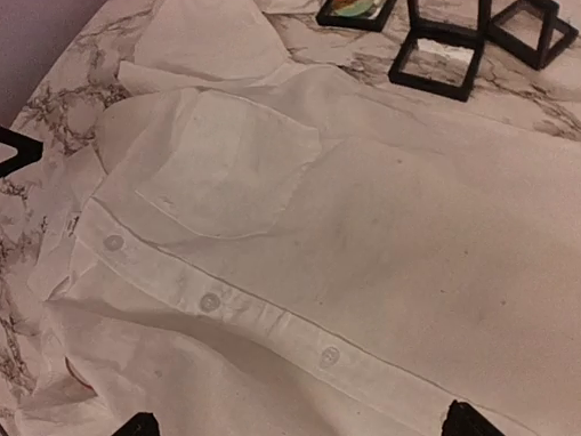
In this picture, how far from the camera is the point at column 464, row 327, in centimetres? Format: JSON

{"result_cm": 22}

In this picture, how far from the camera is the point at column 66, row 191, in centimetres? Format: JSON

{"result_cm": 39}

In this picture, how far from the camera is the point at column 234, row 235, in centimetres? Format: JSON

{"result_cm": 28}

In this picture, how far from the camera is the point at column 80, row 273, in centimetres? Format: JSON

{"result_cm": 25}

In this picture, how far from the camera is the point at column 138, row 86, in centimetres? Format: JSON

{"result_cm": 38}

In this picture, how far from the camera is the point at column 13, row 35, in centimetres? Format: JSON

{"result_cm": 52}

